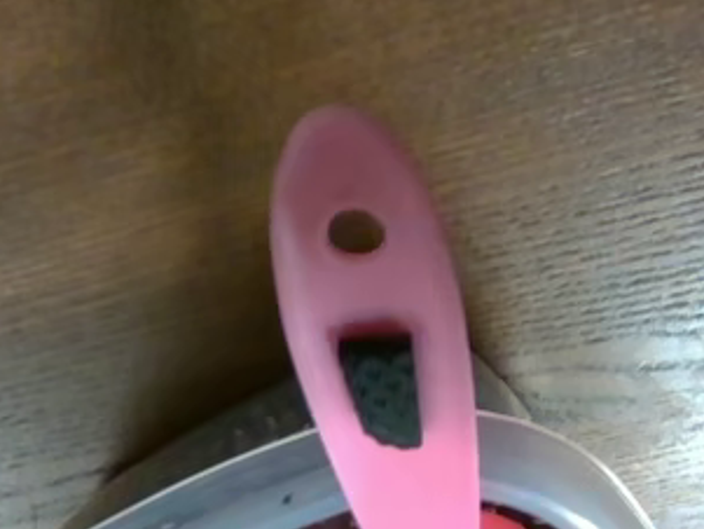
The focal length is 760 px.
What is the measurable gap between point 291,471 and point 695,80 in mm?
119

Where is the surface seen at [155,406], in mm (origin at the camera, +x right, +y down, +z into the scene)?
(-50, 37, 200)

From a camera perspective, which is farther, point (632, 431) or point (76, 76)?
point (632, 431)

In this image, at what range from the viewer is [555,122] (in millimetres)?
167

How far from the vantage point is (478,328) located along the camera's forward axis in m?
0.188

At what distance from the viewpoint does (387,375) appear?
0.091 m

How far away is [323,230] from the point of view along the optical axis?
0.264ft

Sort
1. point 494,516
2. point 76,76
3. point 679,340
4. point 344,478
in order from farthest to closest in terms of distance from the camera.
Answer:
point 679,340 → point 76,76 → point 494,516 → point 344,478

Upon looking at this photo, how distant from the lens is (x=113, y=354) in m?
0.194

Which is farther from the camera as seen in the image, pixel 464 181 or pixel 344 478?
pixel 464 181

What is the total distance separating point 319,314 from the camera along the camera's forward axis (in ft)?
0.281

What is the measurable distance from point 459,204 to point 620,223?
0.039m

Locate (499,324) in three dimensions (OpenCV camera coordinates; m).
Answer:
(0.037, 0.015, 0.187)

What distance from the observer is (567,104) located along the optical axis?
0.165 meters

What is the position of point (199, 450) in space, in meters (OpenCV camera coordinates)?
(-0.036, 0.046, 0.186)

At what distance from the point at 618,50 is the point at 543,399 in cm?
8.9

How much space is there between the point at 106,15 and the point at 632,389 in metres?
0.153

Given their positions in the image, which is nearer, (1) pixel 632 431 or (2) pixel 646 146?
(2) pixel 646 146

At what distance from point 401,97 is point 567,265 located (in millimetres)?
57

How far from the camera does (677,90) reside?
16.2 cm

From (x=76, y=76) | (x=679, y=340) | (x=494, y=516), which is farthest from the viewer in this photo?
(x=679, y=340)

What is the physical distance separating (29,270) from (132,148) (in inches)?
1.60

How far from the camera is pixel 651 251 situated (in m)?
0.178
